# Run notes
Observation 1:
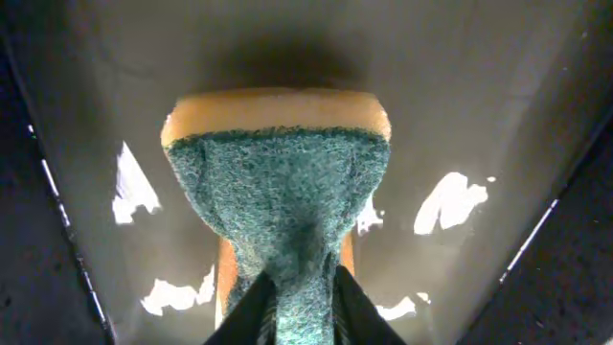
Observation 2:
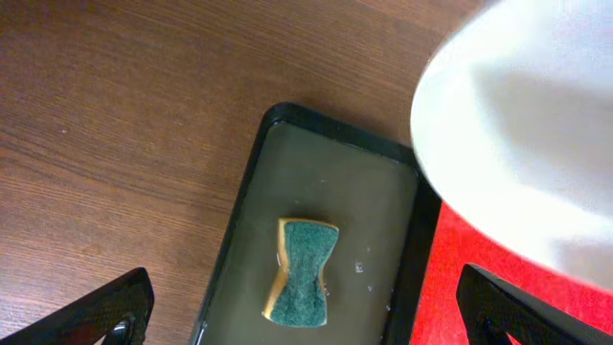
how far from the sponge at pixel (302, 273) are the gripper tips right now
About 18.9 cm.
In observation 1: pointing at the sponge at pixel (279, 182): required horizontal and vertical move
0.6 cm to the left / 3.7 cm up.
